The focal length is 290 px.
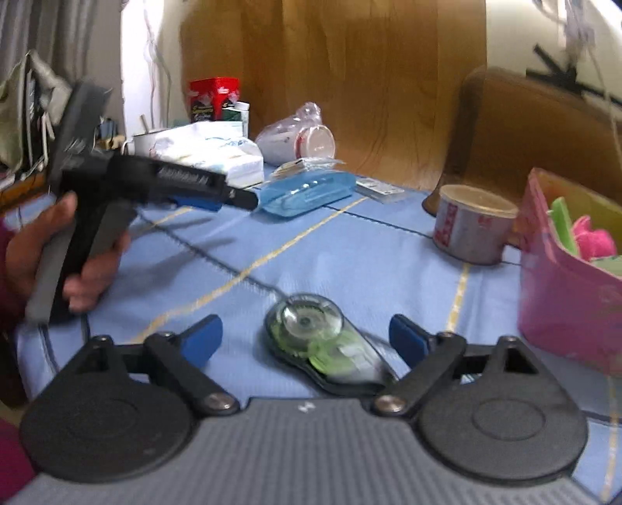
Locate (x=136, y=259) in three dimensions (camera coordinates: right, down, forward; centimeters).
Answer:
(-15.2, 1.0, 23.0)

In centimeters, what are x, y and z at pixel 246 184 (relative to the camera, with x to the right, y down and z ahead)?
(-8.3, -9.1, 40.0)

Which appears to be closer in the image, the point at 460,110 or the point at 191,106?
the point at 460,110

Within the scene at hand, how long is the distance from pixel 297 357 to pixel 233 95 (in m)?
0.586

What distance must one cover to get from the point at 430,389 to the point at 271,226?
0.244 metres

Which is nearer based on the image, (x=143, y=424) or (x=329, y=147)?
(x=143, y=424)

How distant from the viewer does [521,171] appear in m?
0.342

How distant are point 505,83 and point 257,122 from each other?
52.7cm

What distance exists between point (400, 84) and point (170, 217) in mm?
431

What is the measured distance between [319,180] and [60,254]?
0.276m

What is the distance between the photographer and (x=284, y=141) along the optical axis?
492mm

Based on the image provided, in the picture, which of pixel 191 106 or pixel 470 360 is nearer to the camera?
pixel 470 360

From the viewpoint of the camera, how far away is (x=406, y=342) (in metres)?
0.106

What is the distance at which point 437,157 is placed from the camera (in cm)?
45.0

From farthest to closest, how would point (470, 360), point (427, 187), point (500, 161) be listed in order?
point (427, 187), point (500, 161), point (470, 360)

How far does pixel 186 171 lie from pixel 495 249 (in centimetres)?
25.9

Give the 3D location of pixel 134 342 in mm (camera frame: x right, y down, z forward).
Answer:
(-105, 58, 150)

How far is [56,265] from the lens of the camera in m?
0.134

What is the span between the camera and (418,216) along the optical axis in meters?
0.329

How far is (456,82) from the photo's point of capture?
0.376m

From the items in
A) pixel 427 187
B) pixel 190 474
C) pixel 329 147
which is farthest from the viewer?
pixel 329 147

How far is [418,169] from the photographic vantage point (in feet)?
1.540

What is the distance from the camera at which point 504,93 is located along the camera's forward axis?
0.321 metres
